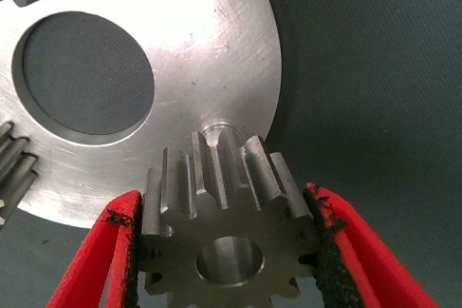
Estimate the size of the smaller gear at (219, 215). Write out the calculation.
Actual size ≈ 4.4 cm
Edges: (197, 133), (244, 307)
Apparent size = √((244 - 197)² + (307 - 133)²) = 180 px
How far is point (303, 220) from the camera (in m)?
0.079
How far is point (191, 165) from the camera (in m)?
0.090
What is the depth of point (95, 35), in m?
0.125
